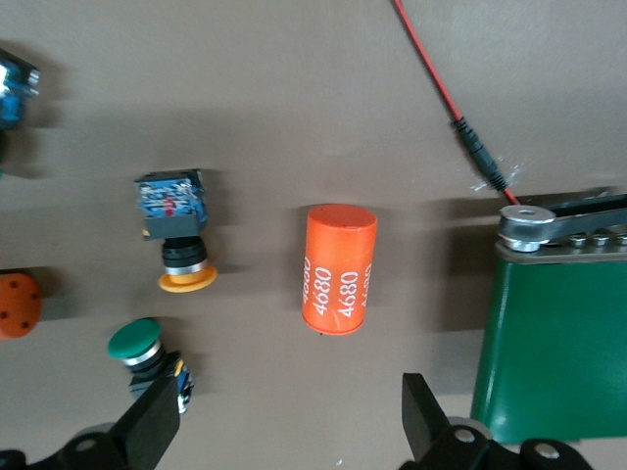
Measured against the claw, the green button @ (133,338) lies left.
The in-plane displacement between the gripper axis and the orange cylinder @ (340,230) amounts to 2.5 centimetres right and 6.1 centimetres up.
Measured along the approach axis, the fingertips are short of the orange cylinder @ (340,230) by 7.4 centimetres.
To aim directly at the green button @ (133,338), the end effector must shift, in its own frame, down.
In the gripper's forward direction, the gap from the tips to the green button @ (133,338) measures 11.5 centimetres.
